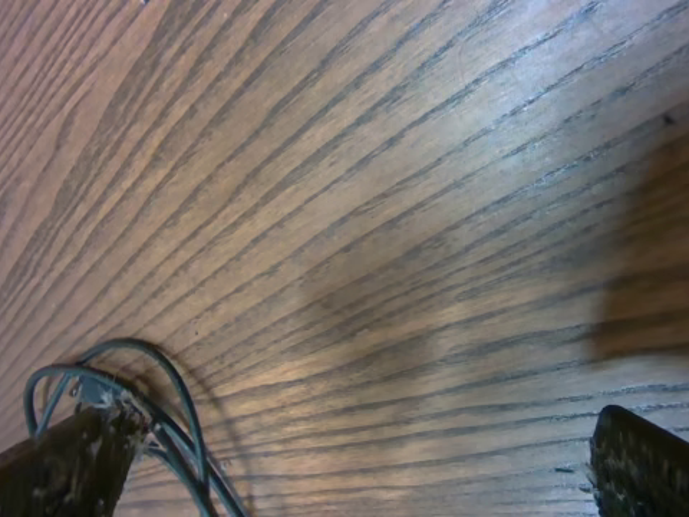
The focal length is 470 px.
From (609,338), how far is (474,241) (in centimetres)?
3.8

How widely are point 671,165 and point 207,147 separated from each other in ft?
0.41

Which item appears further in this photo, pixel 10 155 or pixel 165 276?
pixel 10 155

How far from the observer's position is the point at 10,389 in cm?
27.3

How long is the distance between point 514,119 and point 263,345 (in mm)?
108

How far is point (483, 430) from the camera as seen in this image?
5.05 inches

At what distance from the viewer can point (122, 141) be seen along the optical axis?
170 mm

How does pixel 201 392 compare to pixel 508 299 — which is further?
pixel 201 392

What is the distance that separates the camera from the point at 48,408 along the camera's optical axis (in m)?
0.25

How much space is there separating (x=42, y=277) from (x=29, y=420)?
0.09 meters

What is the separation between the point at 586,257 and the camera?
10.3cm

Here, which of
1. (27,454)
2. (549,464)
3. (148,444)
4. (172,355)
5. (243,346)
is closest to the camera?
(27,454)

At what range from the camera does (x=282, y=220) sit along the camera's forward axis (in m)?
0.14

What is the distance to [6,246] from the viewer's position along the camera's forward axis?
0.756ft

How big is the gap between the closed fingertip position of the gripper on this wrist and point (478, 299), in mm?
45

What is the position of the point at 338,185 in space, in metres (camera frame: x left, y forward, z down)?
(0.002, 0.130, -0.020)

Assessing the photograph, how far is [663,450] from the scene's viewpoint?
0.07m

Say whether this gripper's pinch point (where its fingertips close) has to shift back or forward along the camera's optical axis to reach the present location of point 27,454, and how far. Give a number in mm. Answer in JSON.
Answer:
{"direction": "back", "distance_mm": 23}

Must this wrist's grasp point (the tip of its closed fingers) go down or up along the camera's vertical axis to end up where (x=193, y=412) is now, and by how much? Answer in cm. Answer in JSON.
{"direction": "down", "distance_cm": 2.7}

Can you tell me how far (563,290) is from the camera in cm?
10.7

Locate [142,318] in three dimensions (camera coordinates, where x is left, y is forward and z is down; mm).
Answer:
(81, 192, 24)

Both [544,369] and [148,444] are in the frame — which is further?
[148,444]

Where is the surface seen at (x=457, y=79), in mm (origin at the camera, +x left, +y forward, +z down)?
(-26, 107, -42)

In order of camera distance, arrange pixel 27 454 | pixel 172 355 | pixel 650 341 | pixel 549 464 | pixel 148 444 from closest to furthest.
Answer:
pixel 27 454 < pixel 650 341 < pixel 549 464 < pixel 172 355 < pixel 148 444

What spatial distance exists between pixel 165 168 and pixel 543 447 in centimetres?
14.6

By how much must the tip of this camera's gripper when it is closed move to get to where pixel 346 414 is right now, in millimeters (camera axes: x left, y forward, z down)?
(4, 57, 16)

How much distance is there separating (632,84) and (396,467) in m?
0.12
